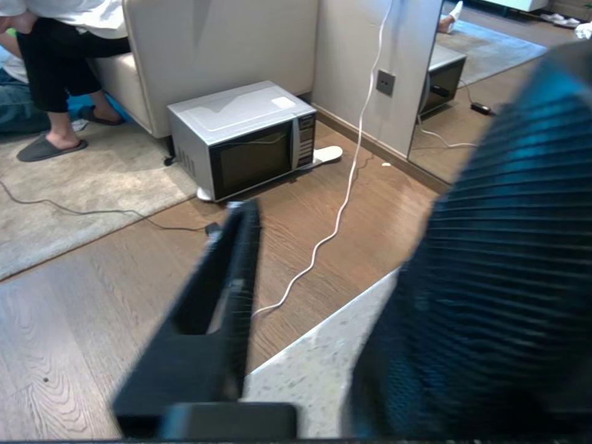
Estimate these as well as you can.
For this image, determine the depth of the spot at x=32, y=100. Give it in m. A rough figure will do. 1.84 meters
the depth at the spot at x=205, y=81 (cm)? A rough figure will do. 162 centimeters
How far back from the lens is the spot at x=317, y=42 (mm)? 1835 millimeters
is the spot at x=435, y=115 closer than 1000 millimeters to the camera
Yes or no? no
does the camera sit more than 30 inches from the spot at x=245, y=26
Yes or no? yes
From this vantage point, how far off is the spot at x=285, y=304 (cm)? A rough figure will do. 124 centimeters
